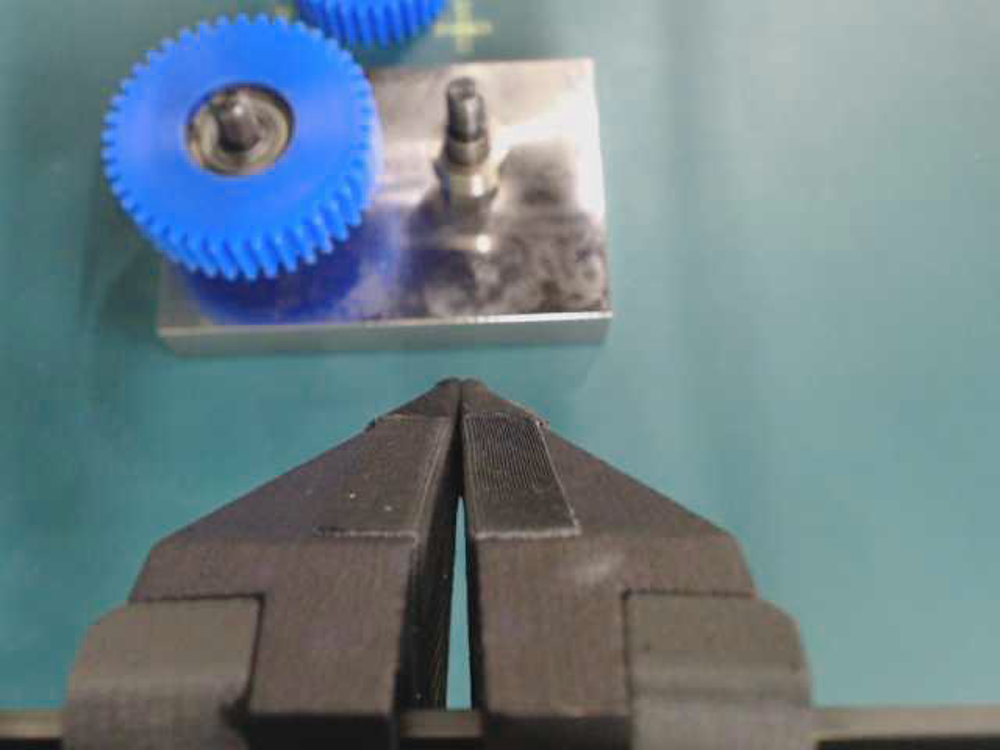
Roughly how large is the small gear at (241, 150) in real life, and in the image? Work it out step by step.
Physical size ≈ 7.8 cm
Opposite edges: (141, 230), (353, 63)
Size in the image = √((353 - 141)² + (230 - 63)²) = 270 px
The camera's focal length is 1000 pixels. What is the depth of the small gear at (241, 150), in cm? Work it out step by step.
Distance = focal length × physical size / size in the image = 1000 × 7.8 / 270 = 28.9 cm
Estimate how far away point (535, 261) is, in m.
0.315
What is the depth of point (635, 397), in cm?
32.0
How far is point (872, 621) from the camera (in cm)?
29.5
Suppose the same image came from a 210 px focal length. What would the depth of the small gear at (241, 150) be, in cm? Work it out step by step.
Distance = focal length × physical size / size in the image = 210 × 7.8 / 270 = 6.1 cm
